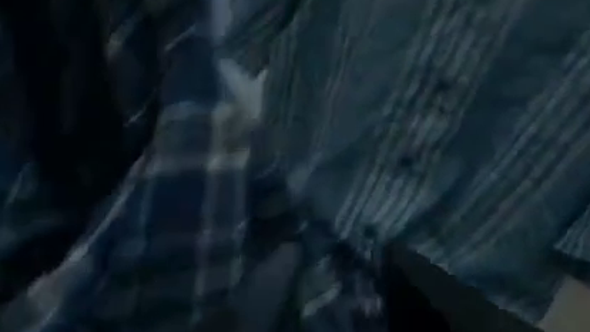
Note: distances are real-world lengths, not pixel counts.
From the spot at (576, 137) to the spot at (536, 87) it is 5.7 cm.
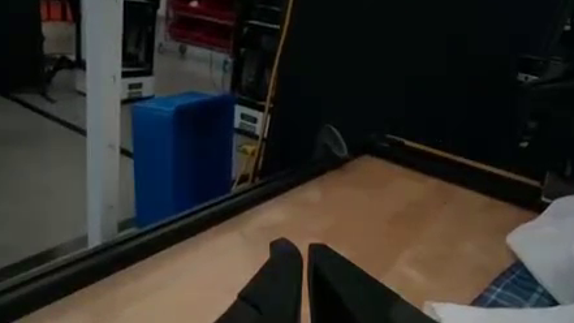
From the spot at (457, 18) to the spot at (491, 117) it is 28.5 cm.
